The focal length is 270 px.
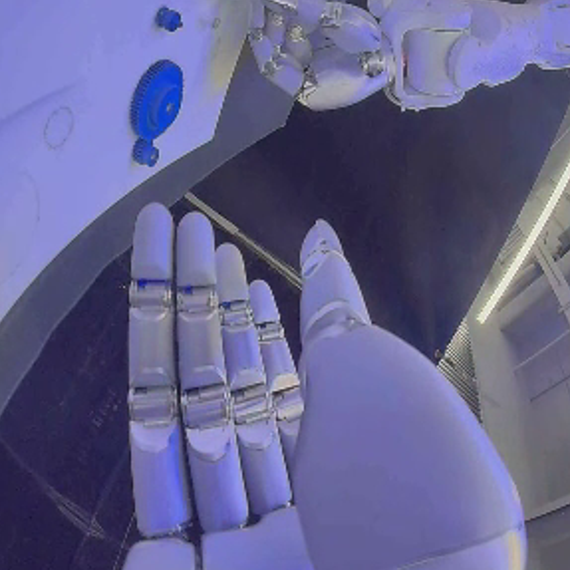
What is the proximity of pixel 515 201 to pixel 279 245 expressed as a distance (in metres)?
1.168

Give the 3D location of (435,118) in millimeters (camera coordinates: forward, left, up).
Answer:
(938, -590, 586)

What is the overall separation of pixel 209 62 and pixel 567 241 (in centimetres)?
366.7

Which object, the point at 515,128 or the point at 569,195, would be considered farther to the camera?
the point at 569,195

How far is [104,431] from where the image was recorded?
0.588 m

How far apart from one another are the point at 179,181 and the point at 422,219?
1.036m

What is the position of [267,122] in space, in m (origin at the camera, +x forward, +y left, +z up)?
(0.617, 0.052, 0.312)

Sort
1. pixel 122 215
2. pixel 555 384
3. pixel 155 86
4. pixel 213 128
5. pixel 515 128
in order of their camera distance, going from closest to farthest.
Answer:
pixel 155 86 < pixel 122 215 < pixel 213 128 < pixel 515 128 < pixel 555 384

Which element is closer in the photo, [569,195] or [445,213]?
[445,213]

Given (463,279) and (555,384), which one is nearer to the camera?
(463,279)

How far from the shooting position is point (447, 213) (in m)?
1.058

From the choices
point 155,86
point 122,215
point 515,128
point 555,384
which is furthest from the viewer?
point 555,384

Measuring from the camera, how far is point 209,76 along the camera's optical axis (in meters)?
0.292

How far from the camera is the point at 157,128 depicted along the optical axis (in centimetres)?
23.2

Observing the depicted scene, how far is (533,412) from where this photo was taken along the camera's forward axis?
1.780 metres

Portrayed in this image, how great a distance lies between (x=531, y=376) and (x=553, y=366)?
25.8 centimetres

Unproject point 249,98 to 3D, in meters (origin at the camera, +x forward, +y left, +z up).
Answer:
(0.439, 0.070, 0.260)

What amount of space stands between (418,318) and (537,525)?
4.982 ft

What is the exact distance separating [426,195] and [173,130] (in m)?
1.064

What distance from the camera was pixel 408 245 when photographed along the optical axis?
112.5cm

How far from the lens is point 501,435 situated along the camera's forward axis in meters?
1.428

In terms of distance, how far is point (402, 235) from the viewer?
1.114 meters

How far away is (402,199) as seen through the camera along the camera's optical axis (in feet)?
3.495
